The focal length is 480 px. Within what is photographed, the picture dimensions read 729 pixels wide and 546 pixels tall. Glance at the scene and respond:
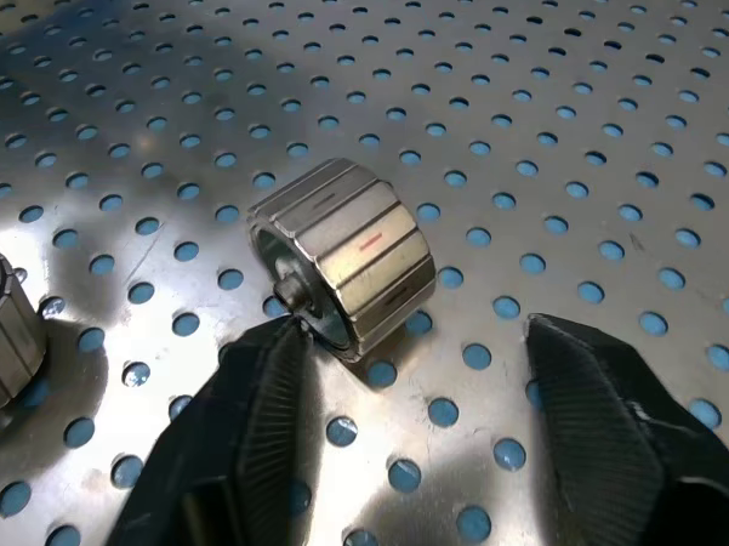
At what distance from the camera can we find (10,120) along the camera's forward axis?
0.15 meters

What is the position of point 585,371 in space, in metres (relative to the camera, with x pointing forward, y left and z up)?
(0.081, -0.037, -0.017)

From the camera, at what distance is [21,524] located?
0.08m

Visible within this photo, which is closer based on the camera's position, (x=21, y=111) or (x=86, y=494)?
(x=86, y=494)

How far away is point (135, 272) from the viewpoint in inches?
4.50

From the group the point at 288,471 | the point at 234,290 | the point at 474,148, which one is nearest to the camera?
the point at 288,471

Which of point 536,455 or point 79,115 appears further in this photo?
point 79,115

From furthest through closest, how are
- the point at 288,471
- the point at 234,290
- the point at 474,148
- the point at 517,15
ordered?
the point at 517,15 > the point at 474,148 > the point at 234,290 > the point at 288,471

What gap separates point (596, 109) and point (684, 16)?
0.241ft

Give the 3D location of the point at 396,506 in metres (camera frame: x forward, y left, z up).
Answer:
(0.088, -0.006, -0.043)

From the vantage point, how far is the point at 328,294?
88 mm

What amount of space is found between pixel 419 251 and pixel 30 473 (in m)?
0.09

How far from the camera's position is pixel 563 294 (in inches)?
4.44

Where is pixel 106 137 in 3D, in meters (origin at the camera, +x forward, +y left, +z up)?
(0.143, 0.078, 0.041)

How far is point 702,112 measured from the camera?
0.15m

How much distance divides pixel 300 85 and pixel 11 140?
90 mm

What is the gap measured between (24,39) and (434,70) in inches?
5.96

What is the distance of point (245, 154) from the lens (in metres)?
0.14

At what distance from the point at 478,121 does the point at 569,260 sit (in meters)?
0.05

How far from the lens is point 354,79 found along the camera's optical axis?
0.519ft

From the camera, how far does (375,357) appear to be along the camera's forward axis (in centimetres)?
10.4

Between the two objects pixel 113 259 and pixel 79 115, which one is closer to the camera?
pixel 113 259

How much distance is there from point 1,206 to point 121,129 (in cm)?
4.0
